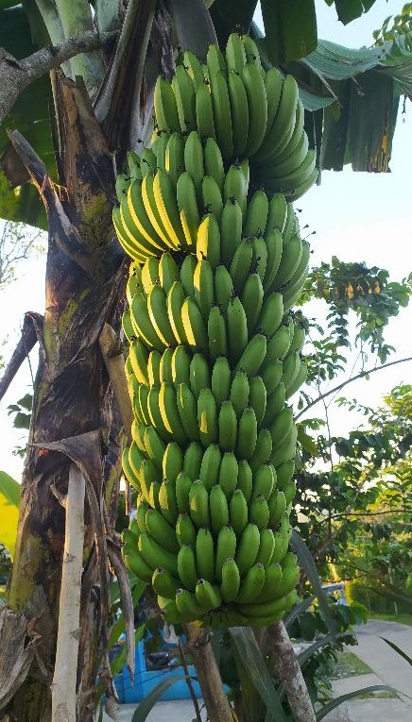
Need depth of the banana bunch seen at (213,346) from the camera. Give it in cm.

About 130.7 cm

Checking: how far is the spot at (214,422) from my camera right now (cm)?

About 127.4 cm

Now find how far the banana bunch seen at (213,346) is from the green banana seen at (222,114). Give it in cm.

About 42.5 cm

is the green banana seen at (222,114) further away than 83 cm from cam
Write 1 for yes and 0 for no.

1

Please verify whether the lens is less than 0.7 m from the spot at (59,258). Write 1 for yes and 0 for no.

0

